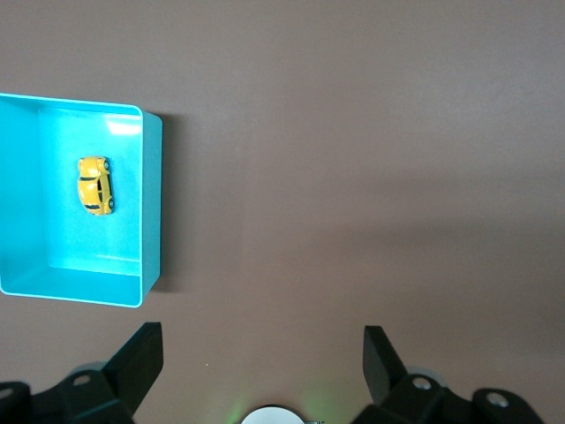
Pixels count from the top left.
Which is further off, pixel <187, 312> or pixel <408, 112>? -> pixel <187, 312>
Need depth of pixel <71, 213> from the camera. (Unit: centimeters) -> 63.7 cm
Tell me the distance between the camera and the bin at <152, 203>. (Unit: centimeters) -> 57.9 cm
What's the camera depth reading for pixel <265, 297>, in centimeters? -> 65.7 cm
